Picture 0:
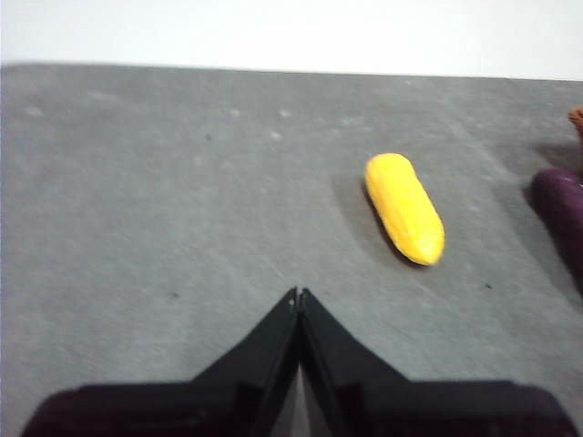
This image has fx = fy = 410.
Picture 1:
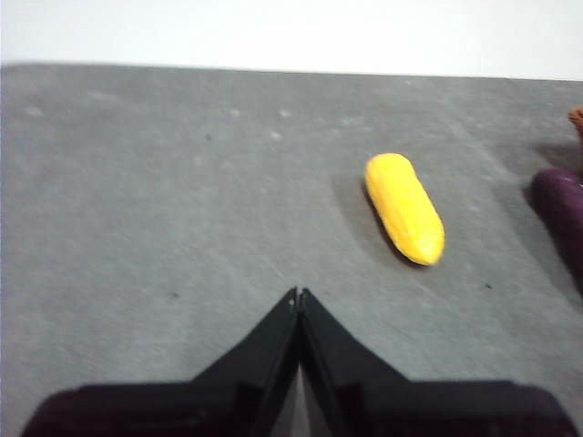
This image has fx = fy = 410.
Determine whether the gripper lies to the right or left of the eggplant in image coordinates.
left
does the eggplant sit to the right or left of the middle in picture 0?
right
